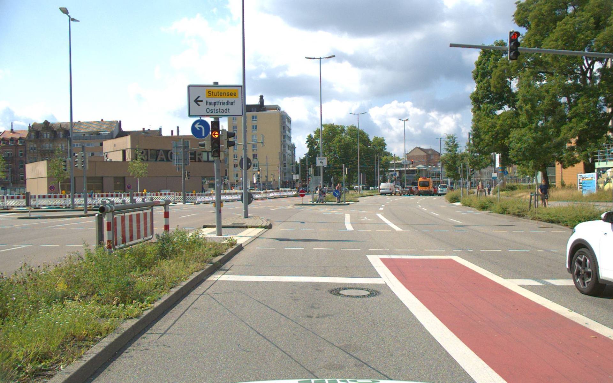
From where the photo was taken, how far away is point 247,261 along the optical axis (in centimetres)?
1055

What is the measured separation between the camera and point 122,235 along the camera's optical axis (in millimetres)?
9571

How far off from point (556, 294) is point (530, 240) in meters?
8.14

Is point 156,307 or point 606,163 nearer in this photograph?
point 156,307

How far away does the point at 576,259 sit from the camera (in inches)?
311

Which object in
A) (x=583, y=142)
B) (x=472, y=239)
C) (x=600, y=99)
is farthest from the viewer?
(x=583, y=142)

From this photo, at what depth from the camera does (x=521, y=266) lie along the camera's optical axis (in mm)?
10056

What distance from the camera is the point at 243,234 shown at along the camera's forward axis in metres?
16.7

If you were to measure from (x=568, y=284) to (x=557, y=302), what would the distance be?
1.60 meters

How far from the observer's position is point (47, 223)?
22602 millimetres

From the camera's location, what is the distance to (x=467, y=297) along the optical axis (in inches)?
285

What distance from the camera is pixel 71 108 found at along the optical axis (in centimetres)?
3399

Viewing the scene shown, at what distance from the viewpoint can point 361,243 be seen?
1425 cm

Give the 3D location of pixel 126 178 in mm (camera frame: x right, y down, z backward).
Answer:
(-21711, -1144, -60508)

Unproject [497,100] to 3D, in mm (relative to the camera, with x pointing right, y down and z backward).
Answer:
(19064, -8630, -52853)

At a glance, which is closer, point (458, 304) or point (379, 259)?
point (458, 304)

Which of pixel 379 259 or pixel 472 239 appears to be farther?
pixel 472 239

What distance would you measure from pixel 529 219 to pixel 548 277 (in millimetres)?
15583

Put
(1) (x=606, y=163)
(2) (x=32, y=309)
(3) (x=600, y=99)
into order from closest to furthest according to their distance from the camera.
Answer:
(2) (x=32, y=309) → (1) (x=606, y=163) → (3) (x=600, y=99)

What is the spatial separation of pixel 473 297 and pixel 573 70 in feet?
173

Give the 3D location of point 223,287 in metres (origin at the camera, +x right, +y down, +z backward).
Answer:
(-1.33, 1.44, -7.83)

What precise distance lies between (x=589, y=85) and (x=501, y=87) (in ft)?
29.5

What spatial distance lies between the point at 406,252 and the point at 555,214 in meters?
11.8
